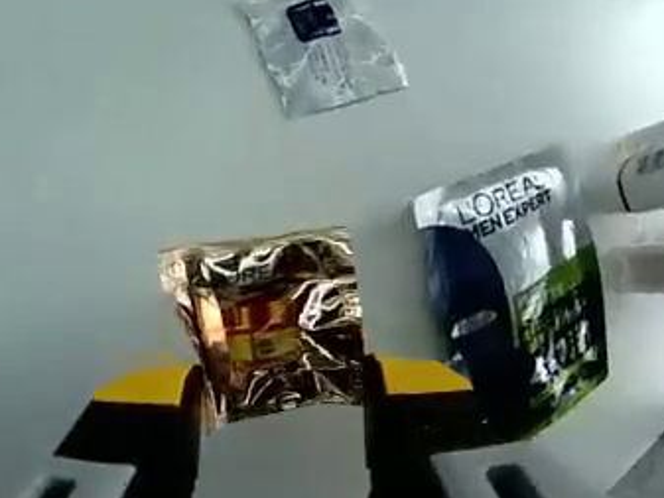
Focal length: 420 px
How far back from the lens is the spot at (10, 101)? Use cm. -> 14.1 centimetres.
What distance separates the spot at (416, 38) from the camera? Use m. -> 0.188 metres.
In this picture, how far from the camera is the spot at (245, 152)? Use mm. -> 168 millimetres.
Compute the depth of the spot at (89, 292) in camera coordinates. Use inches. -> 6.0 inches.
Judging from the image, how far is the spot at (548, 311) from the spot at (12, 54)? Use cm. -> 30.7 centimetres.
